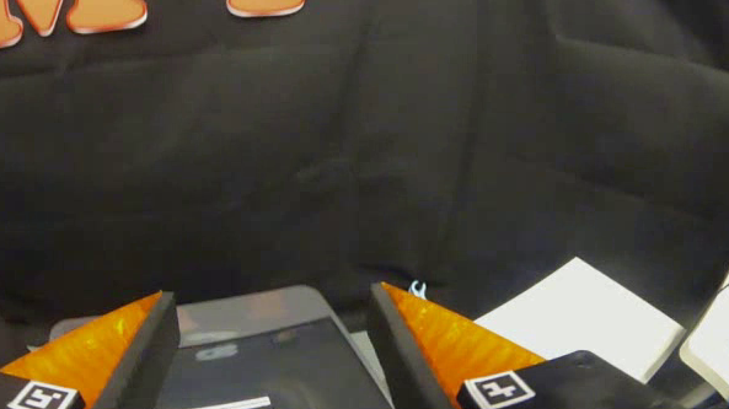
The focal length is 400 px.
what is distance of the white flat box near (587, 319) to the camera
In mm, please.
around 635 millimetres
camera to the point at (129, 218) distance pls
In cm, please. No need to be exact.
around 84 centimetres
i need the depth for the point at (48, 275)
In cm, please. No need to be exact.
around 84 centimetres
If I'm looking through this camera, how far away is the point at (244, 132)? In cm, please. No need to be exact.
around 83 centimetres
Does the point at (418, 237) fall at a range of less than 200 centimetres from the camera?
yep
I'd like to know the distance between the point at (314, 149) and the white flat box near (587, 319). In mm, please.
around 737 millimetres
